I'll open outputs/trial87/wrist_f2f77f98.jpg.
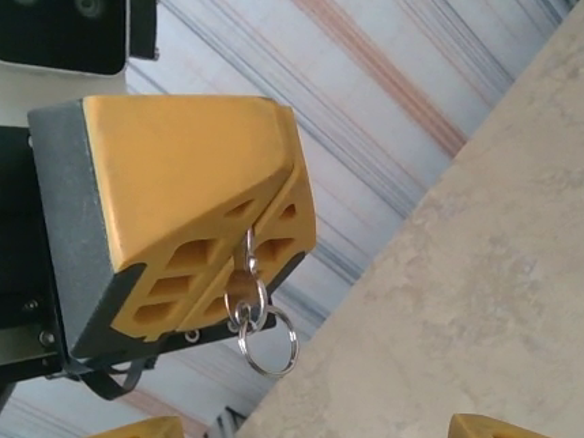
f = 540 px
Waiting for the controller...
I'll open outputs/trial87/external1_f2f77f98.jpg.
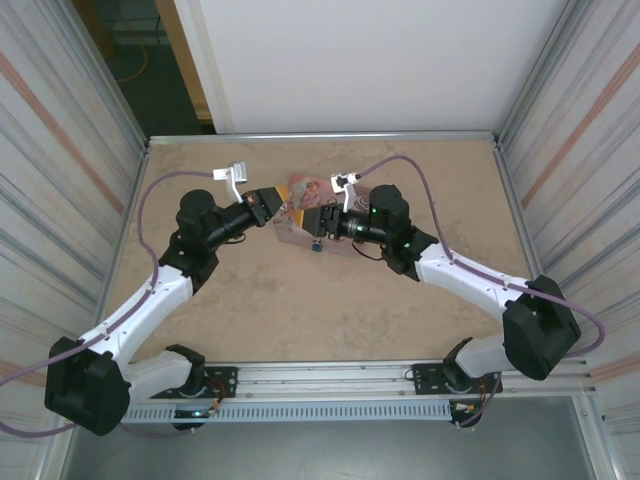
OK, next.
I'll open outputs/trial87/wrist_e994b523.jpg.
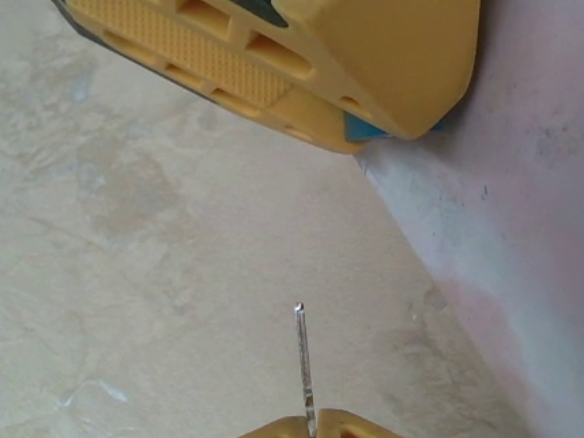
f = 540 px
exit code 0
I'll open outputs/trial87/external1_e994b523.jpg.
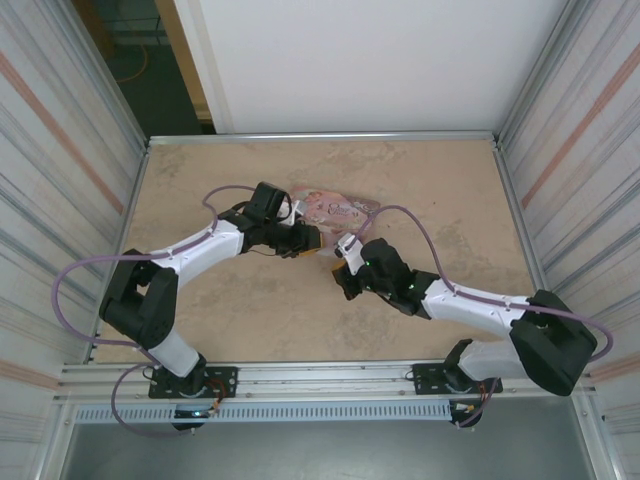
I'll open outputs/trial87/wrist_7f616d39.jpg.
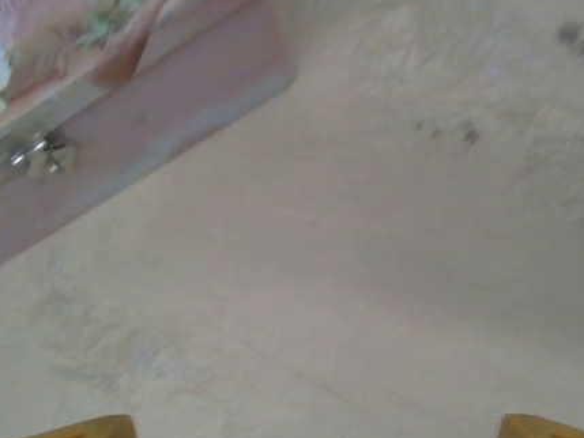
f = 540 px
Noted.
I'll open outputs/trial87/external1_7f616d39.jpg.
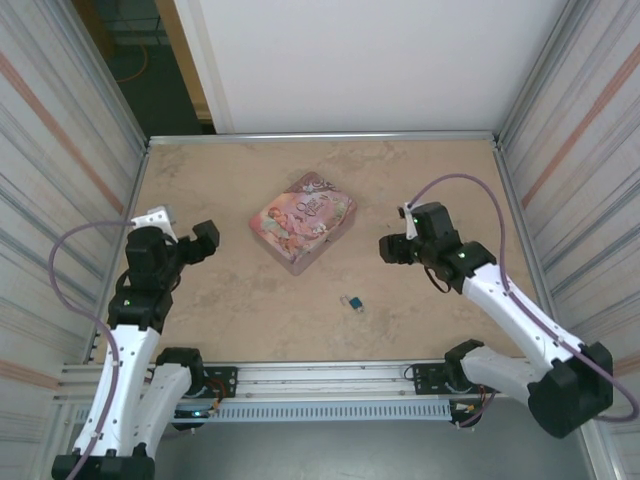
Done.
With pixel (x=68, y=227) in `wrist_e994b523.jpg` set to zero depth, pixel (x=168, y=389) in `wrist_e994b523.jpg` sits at -0.05 metres.
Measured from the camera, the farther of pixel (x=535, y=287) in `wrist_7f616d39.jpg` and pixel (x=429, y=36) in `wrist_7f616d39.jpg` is pixel (x=429, y=36) in `wrist_7f616d39.jpg`.
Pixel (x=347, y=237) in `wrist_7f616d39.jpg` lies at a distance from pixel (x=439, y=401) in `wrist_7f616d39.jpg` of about 0.09 metres.
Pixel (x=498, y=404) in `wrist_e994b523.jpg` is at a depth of 0.18 metres.
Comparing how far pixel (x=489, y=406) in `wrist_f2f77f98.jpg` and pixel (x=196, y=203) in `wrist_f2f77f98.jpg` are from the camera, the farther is pixel (x=489, y=406) in `wrist_f2f77f98.jpg`.
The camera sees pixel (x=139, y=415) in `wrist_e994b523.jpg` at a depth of 0.20 metres.
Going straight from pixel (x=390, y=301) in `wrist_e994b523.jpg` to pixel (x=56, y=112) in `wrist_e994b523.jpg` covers 0.21 metres.
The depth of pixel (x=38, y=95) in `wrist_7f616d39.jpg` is 0.21 metres.
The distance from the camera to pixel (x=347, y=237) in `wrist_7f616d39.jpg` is 0.26 metres.
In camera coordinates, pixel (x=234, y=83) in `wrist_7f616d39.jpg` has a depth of 0.26 metres.
